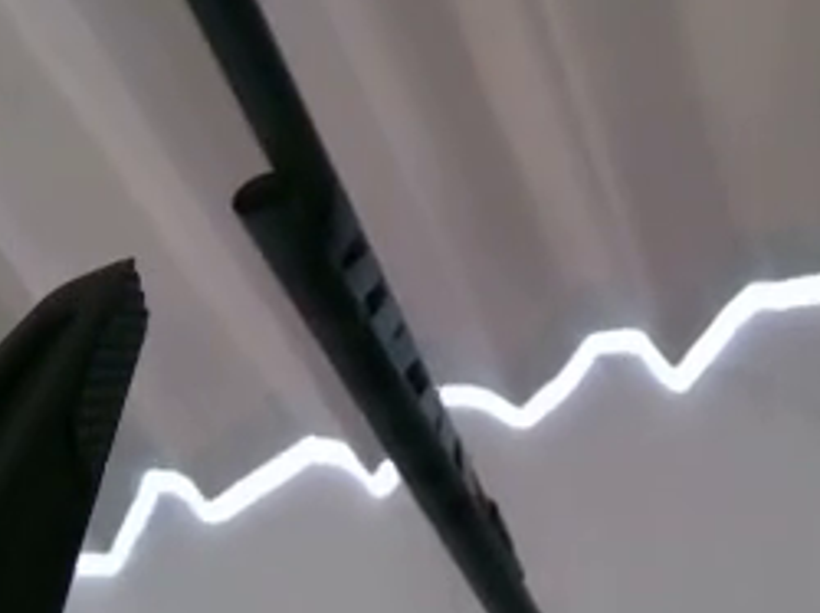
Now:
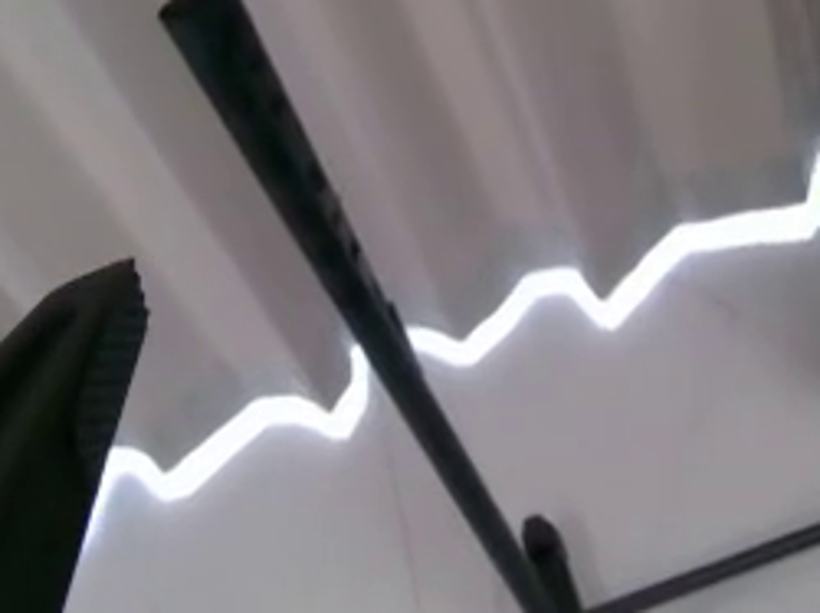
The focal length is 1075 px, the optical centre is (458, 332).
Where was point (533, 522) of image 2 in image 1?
out of view
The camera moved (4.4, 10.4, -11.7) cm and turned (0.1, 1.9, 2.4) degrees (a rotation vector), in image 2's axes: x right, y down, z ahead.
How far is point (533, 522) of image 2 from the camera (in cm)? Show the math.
In image 1: out of view, so can't triangulate
Depth ≈ 109.8 cm
